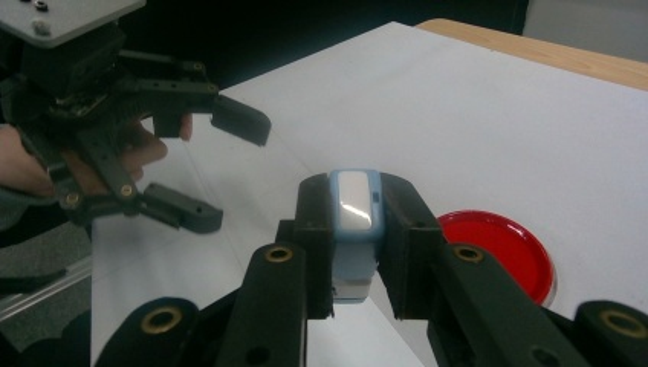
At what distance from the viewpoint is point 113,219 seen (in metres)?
0.310

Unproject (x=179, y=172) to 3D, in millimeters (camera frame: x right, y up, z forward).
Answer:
(-151, 11, 348)

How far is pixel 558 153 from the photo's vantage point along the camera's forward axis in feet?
0.884

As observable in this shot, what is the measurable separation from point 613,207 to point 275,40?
603 mm

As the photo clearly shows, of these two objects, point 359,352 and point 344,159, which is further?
point 344,159

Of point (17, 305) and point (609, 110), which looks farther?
point (17, 305)

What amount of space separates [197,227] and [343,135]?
0.670 feet

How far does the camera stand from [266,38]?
64.6 centimetres

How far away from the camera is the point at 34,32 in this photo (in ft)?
0.461

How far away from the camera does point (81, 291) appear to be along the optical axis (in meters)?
1.137

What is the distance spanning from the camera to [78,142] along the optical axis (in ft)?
0.564

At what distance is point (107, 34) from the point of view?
17.3 centimetres

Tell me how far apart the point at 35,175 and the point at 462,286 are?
0.239m

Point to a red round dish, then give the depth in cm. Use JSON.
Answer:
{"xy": [500, 248], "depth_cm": 20.2}

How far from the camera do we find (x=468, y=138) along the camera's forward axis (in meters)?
0.304

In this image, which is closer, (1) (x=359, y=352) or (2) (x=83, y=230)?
(1) (x=359, y=352)

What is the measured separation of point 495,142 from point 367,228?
0.833ft

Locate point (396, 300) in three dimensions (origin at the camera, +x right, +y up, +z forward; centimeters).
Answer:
(1.8, -2.8, 8.0)
